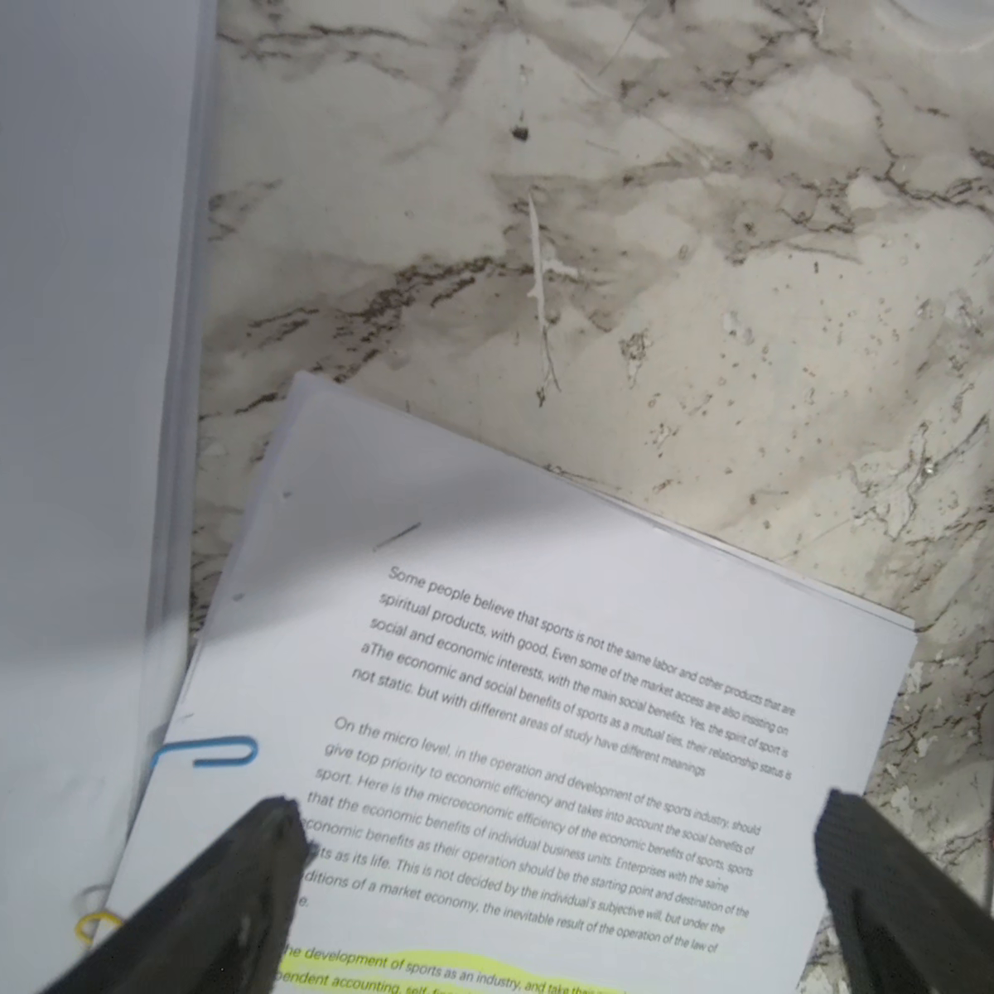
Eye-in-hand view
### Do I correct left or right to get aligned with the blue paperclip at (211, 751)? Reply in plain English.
Going by the photo, left.

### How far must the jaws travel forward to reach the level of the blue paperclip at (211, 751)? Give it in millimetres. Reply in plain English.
Around 33 mm to go.

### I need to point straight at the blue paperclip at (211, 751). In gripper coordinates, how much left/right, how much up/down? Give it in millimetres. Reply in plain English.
You'd move 81 mm to the left and 22 mm down.

